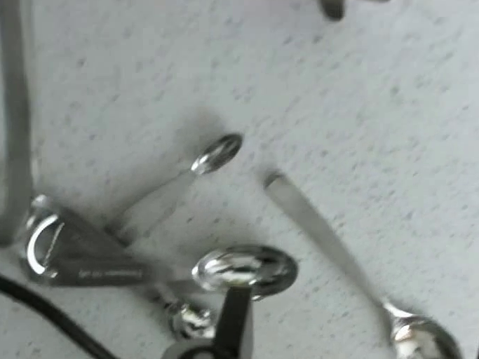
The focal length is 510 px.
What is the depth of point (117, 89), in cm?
23.8
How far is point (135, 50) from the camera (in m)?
0.232
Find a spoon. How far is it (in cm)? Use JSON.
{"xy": [153, 209], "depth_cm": 26.1}
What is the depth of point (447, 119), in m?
0.258
